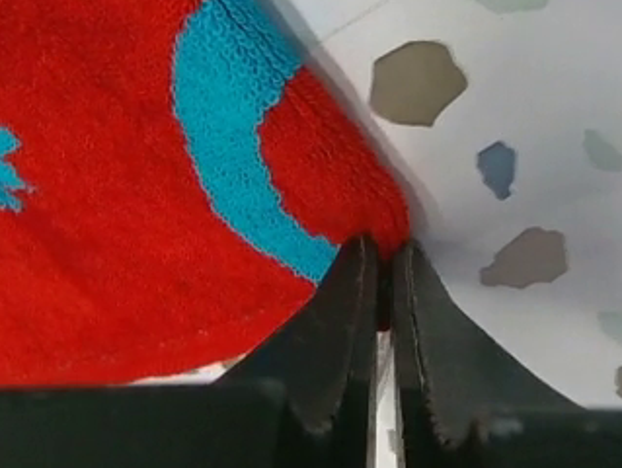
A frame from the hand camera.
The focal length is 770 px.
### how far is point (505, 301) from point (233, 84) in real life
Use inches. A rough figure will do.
3 inches

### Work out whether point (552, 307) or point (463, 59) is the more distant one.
point (552, 307)

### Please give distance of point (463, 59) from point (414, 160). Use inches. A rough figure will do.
1 inch

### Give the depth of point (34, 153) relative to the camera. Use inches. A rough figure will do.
6 inches

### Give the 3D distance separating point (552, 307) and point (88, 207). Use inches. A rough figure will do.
4 inches

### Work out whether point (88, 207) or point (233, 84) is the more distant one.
point (88, 207)

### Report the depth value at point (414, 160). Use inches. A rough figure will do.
5 inches

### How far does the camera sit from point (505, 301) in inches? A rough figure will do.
6 inches

